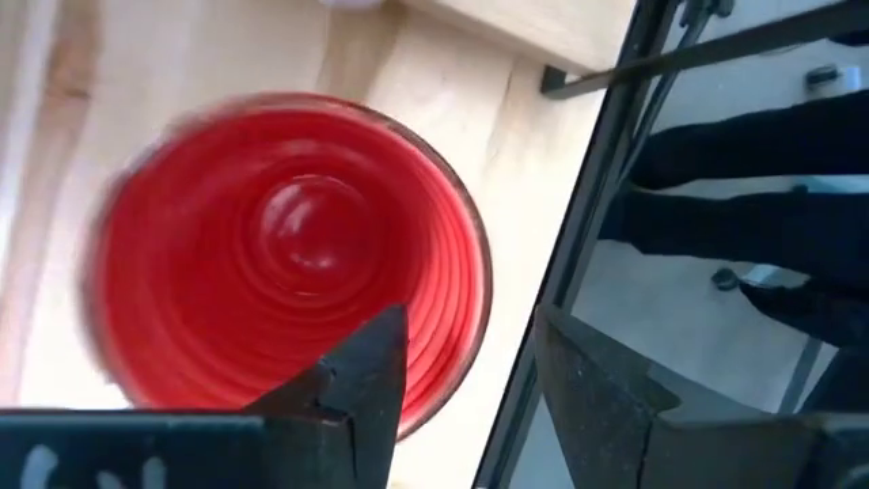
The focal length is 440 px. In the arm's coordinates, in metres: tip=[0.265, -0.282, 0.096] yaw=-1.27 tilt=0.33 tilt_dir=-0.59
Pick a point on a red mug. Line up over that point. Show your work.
Red mug: at (292, 258)
Where the gripper would land: (404, 259)
Gap right in the image ≈ -0.049 m
Gap up in the image ≈ 0.005 m
Image right, in the arm's axes = (cos(yaw), sin(yaw)) = (cos(-1.27), sin(-1.27)) = (0.296, -0.955)
Image up, in the arm's axes = (-sin(yaw), cos(yaw)) = (0.955, 0.296)
Move = gap right × image right + gap up × image up = -0.049 × (0.296, -0.955) + 0.005 × (0.955, 0.296) = (-0.010, 0.048) m
New position = tip + move = (0.265, -0.282) + (-0.010, 0.048) = (0.255, -0.234) m
Length of the move = √((-0.010)² + 0.048²) = 0.049 m
Already lined up (within 0.02 m)? 0.049 ≥ 0.02, so no
